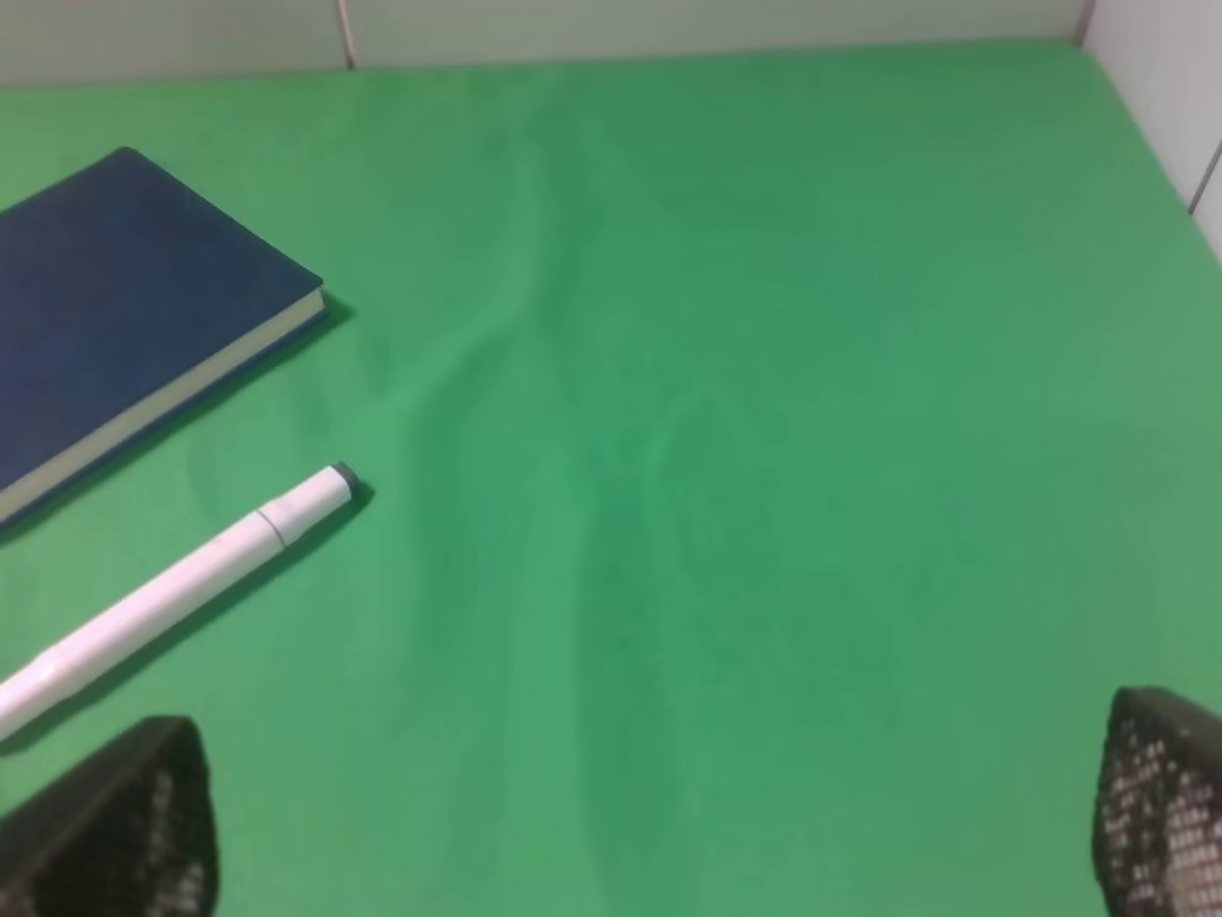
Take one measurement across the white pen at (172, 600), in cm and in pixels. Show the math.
Physical size: about 1.7 cm
Edge pixels: (157, 577), (184, 617)
Size in pixels = sqrt((184 - 157)^2 + (617 - 577)^2) = 48 px
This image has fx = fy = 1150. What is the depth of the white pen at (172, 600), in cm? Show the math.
Depth = focal length * physical size / size in pixels = 1150 * 1.7 / 48 = 40.7 cm
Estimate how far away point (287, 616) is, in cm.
41.5
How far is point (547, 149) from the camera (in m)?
0.60
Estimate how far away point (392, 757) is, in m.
0.38
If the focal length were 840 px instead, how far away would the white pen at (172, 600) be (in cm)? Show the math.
Depth = focal length * physical size / size in pixels = 840 * 1.7 / 48 = 29.8 cm
